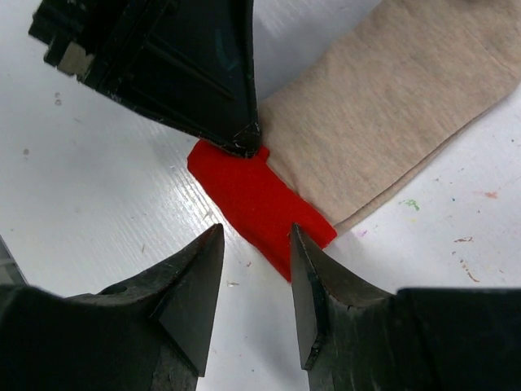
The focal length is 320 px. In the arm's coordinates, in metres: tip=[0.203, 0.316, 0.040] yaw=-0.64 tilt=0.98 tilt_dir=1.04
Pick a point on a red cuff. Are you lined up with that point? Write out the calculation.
Red cuff: at (256, 201)
Where the gripper would land, going straight down: (259, 232)
Error right in the picture ≈ -0.003 m
Error up in the picture ≈ 0.015 m
Picture right, in the arm's axes = (cos(yaw), sin(yaw)) = (cos(-0.64), sin(-0.64)) = (0.802, -0.597)
Picture up, in the arm's axes = (-sin(yaw), cos(yaw)) = (0.597, 0.802)
Move = error right × picture right + error up × picture up = -0.003 × (0.802, -0.597) + 0.015 × (0.597, 0.802) = (0.007, 0.014) m
Goal = tip + move = (0.203, 0.316) + (0.007, 0.014) = (0.210, 0.330) m
Length of the move = √(0.007² + 0.014²) = 0.016 m
Lined up (within 0.02 m)? 0.016 < 0.02, so yes
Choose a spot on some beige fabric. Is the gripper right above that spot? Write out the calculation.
Beige fabric: at (369, 114)
Where the gripper would land, going straight down: (259, 232)
Error right in the picture ≈ 0.056 m
Error up in the picture ≈ 0.063 m
Picture right, in the arm's axes = (cos(yaw), sin(yaw)) = (cos(-0.64), sin(-0.64)) = (0.802, -0.597)
Picture up, in the arm's axes = (-sin(yaw), cos(yaw)) = (0.597, 0.802)
Move = error right × picture right + error up × picture up = 0.056 × (0.802, -0.597) + 0.063 × (0.597, 0.802) = (0.083, 0.017) m
Goal = tip + move = (0.203, 0.316) + (0.083, 0.017) = (0.286, 0.333) m
Length of the move = √(0.083² + 0.017²) = 0.085 m
Lined up (within 0.02 m)? 0.085 ≥ 0.02, so no
